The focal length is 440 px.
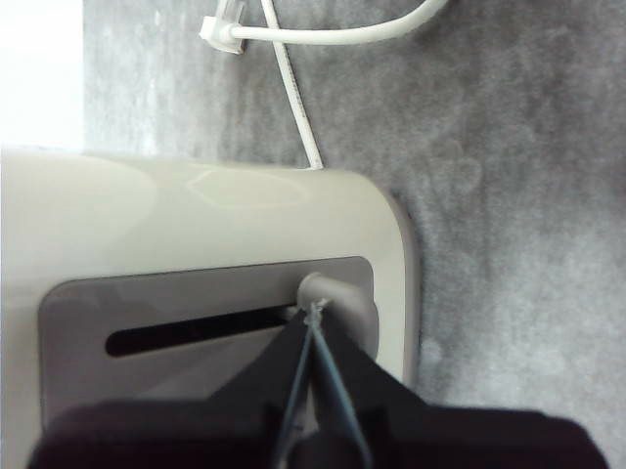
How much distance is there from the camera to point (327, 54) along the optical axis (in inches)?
10.31

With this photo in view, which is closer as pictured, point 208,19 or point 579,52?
point 579,52

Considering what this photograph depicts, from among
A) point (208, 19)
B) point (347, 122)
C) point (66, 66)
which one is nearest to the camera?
point (347, 122)

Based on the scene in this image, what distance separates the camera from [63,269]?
11.0 centimetres

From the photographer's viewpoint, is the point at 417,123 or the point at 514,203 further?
the point at 417,123

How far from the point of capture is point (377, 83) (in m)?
0.228

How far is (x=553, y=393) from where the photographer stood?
163 millimetres

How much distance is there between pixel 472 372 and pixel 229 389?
0.137 metres

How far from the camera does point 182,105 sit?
1.460 feet

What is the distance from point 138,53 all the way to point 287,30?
1.189 feet

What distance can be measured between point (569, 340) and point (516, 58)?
4.21 inches

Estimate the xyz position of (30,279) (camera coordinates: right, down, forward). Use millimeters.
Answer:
(-69, 11, 106)

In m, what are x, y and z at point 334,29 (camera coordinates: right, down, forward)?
(0.008, -0.118, 0.255)

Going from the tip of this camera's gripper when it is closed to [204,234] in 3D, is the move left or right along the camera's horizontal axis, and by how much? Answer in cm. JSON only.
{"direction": "left", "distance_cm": 3.5}

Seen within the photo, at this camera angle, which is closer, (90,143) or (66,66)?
(90,143)

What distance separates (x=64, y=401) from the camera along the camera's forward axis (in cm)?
11.0

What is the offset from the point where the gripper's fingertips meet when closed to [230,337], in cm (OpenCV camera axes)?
(-2.8, 0.7, 0.3)

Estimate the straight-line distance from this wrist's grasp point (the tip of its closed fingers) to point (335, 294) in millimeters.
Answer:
17

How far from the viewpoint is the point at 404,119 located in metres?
0.214

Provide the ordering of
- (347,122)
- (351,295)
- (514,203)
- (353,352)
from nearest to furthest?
(353,352) → (351,295) → (514,203) → (347,122)

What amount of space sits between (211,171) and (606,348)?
5.76 inches

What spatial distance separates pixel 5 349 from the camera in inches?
4.02

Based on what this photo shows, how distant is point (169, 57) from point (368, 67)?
0.313 metres

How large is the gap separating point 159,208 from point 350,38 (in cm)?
14.3

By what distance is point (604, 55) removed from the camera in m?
0.146

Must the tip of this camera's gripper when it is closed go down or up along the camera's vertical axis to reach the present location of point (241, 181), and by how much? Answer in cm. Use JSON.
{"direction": "up", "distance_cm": 4.4}

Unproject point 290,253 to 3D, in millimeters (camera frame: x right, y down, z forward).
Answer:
(-10, 7, 150)
